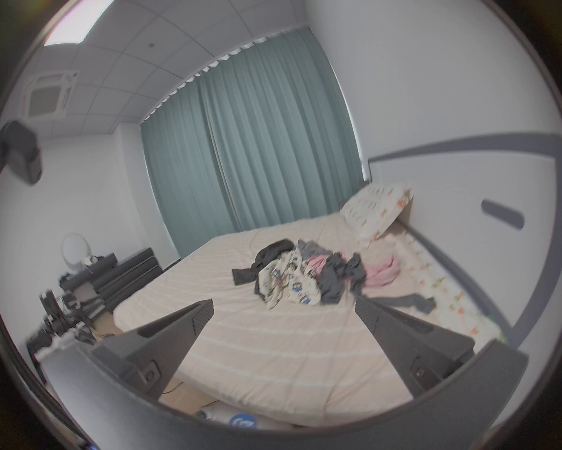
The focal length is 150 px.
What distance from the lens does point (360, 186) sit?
1496 millimetres

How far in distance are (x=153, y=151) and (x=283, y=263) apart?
121.37 inches

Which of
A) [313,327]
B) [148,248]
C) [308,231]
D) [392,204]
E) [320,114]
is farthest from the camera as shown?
[148,248]

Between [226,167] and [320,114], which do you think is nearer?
[320,114]

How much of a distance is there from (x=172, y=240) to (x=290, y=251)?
283.1 cm

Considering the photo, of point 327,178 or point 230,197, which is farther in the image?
point 230,197

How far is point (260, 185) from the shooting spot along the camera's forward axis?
1.83m

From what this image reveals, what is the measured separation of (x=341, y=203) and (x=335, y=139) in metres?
0.73

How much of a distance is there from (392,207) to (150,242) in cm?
323.5

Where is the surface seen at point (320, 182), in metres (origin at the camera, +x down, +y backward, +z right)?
(-0.487, -1.661, 0.454)

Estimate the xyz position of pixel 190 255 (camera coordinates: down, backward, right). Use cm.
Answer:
(32.9, -149.5, -99.2)

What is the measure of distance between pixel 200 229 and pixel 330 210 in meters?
2.00

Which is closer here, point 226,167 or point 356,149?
point 356,149

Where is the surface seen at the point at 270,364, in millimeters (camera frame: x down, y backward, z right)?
(373, -319, -28)

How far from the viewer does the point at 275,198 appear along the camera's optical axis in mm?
1840

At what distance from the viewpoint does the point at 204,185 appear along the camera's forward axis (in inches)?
79.45

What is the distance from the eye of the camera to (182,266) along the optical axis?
1.23 meters

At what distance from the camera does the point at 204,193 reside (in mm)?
2058

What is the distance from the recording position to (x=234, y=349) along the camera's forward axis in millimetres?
385

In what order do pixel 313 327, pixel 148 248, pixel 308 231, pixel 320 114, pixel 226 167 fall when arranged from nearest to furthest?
pixel 313 327
pixel 308 231
pixel 320 114
pixel 226 167
pixel 148 248

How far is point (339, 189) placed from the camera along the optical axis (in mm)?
1703

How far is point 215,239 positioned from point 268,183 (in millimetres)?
974

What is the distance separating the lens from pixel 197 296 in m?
0.72
